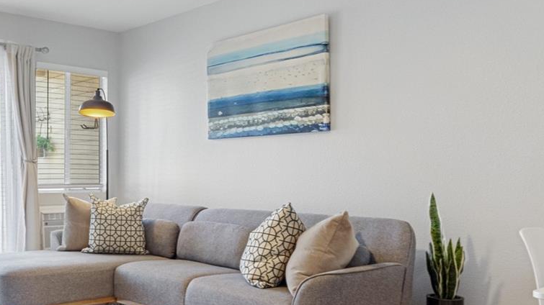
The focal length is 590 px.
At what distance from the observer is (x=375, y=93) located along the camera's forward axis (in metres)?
3.85

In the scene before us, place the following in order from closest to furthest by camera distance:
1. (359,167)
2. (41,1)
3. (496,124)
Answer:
(496,124), (359,167), (41,1)

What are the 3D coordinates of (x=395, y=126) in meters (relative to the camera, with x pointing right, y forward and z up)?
(0.75, 3.73, 0.15)

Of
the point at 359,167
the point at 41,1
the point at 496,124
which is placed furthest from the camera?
the point at 41,1

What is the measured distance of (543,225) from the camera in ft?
10.2

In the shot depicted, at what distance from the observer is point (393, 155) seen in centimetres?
374

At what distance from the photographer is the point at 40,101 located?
5525 millimetres

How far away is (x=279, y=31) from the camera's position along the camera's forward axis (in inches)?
173

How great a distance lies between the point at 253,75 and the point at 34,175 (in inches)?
87.9

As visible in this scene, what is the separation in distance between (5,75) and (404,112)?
350 cm

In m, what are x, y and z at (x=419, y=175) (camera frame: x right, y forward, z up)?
(0.87, 3.61, -0.14)

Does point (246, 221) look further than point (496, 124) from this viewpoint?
Yes

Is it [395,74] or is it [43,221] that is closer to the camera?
[395,74]

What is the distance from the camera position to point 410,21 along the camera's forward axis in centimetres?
370

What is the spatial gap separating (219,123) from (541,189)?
8.27 feet

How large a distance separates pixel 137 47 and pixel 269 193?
231cm

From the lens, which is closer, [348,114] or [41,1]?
[348,114]

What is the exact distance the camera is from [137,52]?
580 cm

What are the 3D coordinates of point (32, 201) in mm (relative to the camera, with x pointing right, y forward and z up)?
(-2155, 5161, -437)

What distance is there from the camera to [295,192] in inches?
169

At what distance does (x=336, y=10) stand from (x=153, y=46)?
219 centimetres

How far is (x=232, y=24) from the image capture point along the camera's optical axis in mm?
4822

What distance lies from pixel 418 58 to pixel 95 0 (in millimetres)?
2748
